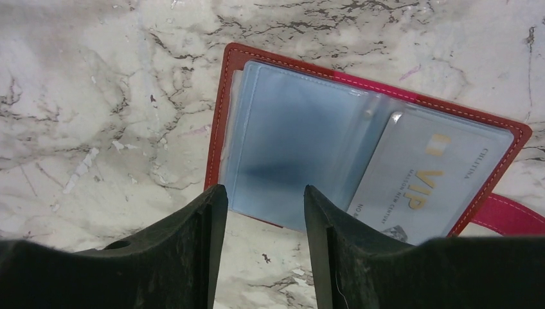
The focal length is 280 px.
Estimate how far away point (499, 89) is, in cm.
13.3
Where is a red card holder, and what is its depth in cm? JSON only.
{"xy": [239, 54], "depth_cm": 14.5}
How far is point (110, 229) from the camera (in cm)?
22.5
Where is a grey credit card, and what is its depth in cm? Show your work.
Location: (439, 150)
Edge pixels: (376, 149), (475, 195)
Apparent size = sqrt((475 - 376)**2 + (195 - 149)**2) = 109 px
Physical size ~ 5.9 cm
Depth = focal length * physical size / apparent size = 280 * 5.9 / 109 = 15.2 cm
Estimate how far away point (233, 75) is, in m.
0.150
